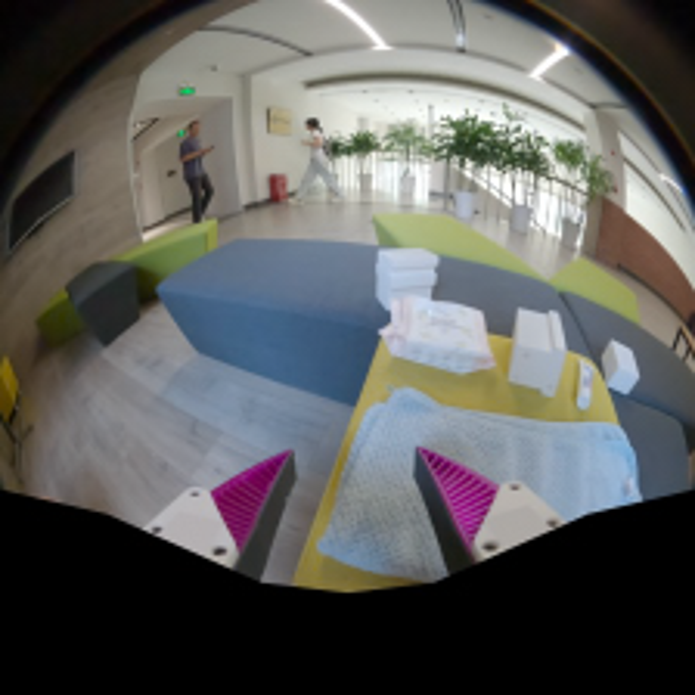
measured depth of the point at (311, 457) = 69.6 cm
closest between the point at (138, 439) and the point at (404, 271) = The point at (404, 271)
farther target (the point at (516, 231), the point at (411, 156)) = The point at (411, 156)
farther one between the point at (209, 395) and the point at (153, 457) = The point at (209, 395)
true distance the point at (516, 231) to the point at (153, 457) = 447.3 cm
